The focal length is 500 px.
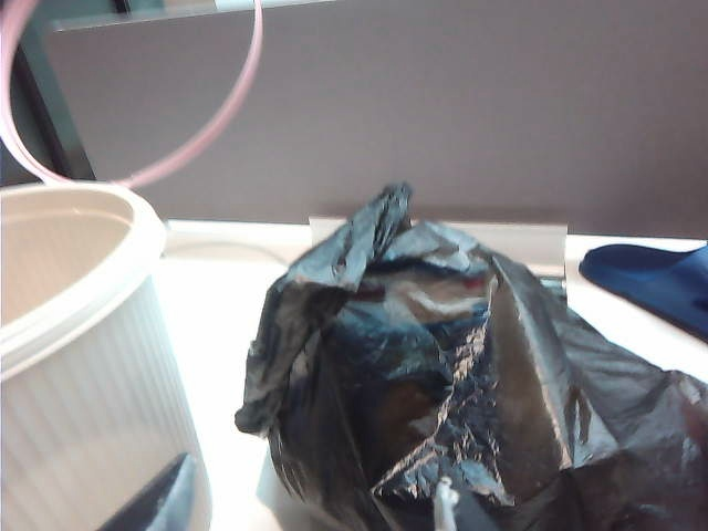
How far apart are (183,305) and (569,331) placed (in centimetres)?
54.8

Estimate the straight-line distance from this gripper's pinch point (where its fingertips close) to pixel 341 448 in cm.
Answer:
17.6

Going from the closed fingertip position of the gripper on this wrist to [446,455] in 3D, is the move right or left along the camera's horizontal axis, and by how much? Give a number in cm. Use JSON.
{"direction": "right", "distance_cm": 4.9}

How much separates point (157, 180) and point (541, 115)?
62.5cm

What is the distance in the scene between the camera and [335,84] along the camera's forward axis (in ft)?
2.251

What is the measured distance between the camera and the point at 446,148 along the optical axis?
69.2 cm

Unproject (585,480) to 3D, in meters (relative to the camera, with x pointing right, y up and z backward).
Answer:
(0.096, -0.092, -0.216)

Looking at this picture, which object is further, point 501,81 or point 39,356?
point 501,81

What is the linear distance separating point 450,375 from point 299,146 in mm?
565

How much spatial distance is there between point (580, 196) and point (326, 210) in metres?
0.371

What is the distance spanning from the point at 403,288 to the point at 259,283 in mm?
507

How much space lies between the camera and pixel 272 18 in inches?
26.03

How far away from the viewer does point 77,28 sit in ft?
2.461

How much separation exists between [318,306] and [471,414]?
97 millimetres

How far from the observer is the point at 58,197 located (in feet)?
1.259

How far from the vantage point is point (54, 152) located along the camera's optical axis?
3208 mm

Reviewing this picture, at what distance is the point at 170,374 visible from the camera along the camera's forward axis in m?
0.343

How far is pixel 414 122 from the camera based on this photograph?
684 millimetres

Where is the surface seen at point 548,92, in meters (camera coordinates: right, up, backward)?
(0.229, 0.209, -0.616)

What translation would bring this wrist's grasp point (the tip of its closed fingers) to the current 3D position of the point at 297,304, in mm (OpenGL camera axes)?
(-18, 20, -116)

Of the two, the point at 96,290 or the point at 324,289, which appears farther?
the point at 96,290

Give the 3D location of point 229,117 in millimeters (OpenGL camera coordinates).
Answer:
(-198, 221, -762)

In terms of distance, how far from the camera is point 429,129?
683 millimetres

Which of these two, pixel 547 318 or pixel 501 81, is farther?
pixel 501 81

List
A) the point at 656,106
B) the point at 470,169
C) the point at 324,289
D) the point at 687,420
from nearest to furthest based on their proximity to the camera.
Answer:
the point at 324,289, the point at 687,420, the point at 656,106, the point at 470,169

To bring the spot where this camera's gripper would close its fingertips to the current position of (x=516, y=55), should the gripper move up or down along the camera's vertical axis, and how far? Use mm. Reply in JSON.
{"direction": "up", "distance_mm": 286}

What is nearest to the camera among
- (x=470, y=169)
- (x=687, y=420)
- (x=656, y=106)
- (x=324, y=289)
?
(x=324, y=289)
